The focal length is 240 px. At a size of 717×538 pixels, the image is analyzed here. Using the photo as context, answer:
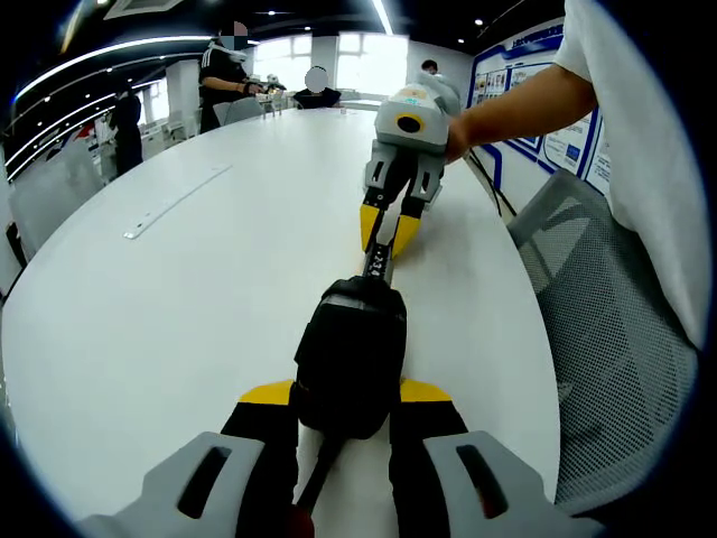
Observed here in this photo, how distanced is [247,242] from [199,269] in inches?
2.63

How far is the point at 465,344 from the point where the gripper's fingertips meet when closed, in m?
0.119

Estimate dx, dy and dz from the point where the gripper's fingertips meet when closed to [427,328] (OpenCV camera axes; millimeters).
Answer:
(61, -9, 82)

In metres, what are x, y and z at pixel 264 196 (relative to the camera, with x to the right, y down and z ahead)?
(-0.145, -0.123, 0.350)

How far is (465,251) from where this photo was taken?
28.6cm

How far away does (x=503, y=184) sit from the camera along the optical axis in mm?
2363

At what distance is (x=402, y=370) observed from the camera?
0.168 metres

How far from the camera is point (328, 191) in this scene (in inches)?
14.78

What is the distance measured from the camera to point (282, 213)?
0.315 meters

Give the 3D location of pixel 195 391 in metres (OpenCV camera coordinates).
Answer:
(-0.121, 0.091, 0.134)

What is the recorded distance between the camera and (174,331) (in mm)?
167

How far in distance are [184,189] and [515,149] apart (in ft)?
9.879

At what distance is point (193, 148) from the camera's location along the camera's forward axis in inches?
25.87

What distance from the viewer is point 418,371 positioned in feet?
0.549

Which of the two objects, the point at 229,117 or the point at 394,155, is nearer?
the point at 394,155

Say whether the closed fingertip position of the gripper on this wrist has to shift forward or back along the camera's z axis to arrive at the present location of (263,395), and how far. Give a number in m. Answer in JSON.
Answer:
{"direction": "back", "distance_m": 0.026}

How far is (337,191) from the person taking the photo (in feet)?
1.232

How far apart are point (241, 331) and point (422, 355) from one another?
15.2cm

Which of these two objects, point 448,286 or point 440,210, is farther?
point 440,210

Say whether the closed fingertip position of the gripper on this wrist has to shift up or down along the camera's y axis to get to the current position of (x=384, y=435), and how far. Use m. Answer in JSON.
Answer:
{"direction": "down", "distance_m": 0.050}

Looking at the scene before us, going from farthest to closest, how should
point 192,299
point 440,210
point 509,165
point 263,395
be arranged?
1. point 509,165
2. point 440,210
3. point 192,299
4. point 263,395

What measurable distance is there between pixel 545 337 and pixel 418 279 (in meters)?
0.168

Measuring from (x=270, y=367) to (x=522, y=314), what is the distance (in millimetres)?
261

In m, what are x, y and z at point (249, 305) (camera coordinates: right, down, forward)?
(-0.096, 0.030, 0.200)

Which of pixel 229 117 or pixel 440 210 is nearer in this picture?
pixel 440 210

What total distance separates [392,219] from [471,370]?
22.6cm

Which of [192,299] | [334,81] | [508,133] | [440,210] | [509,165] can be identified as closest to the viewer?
[192,299]
